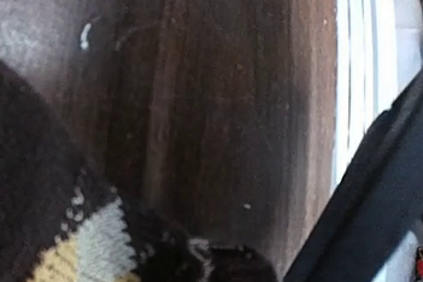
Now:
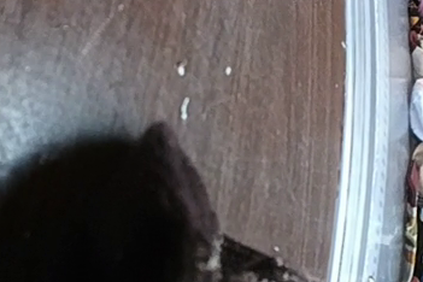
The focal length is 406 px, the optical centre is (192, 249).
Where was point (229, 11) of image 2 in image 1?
out of view
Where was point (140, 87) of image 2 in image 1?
[13, 13]
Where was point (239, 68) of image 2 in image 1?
out of view
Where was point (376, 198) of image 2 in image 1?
hidden
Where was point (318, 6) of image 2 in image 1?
out of view
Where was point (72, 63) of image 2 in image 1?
out of view
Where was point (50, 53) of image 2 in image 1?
out of view
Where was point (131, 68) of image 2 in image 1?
out of view
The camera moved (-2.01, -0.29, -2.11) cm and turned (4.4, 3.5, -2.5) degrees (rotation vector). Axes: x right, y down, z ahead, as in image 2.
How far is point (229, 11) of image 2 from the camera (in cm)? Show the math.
Same point in image 1: out of view, so can't triangulate
Depth by eye ≈ 9.8 cm
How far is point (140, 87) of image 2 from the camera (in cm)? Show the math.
Same point in image 1: (13, 13)
Lens distortion: too large to triangulate
Depth by eye ≈ 7.5 cm
